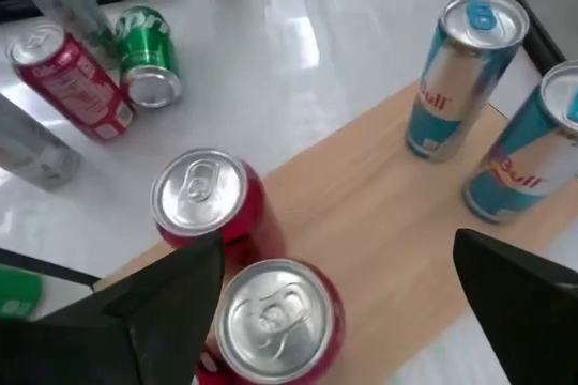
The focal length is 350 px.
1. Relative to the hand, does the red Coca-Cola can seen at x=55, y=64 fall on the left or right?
Left.
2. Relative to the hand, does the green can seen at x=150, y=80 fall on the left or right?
Left.
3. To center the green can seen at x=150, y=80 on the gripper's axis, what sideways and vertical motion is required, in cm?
The gripper should go 19.2 cm left and 3.5 cm up.
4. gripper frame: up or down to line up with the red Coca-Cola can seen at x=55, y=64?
It's up.
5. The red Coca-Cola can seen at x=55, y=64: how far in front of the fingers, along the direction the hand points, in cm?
23.6 cm ahead.
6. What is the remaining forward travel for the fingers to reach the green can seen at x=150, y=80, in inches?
The green can seen at x=150, y=80: 12.3 in.
